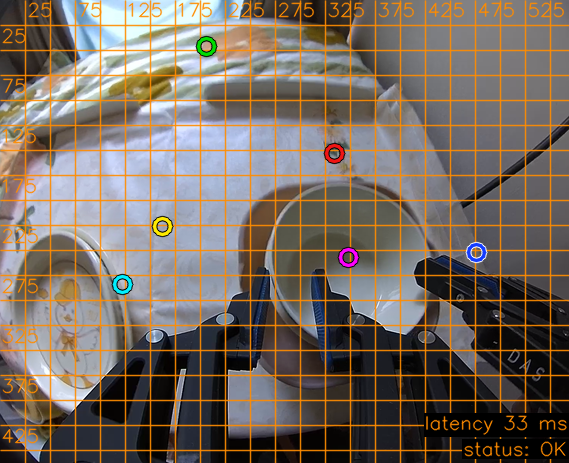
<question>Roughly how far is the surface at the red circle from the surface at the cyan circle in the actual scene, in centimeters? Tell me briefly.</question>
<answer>approx 26.0 centimeters</answer>
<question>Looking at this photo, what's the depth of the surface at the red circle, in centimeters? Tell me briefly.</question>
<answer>Its depth is about 25.2 centimeters.</answer>
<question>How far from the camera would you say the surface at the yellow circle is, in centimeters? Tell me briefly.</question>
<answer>Depth: 19.9 centimeters.</answer>
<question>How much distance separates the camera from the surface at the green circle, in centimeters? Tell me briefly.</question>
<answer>Its depth is about 58.9 centimeters.</answer>
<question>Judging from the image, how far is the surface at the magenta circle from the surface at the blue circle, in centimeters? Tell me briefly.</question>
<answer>It's about 14.8 centimeters.</answer>
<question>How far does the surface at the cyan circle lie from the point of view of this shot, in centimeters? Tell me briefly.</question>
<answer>Roughly 17.2 centimeters.</answer>
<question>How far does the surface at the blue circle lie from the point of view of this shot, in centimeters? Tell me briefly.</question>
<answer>About 17.0 centimeters.</answer>
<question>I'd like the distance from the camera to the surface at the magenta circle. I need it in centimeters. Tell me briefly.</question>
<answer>Estimated at 14.7 centimeters.</answer>
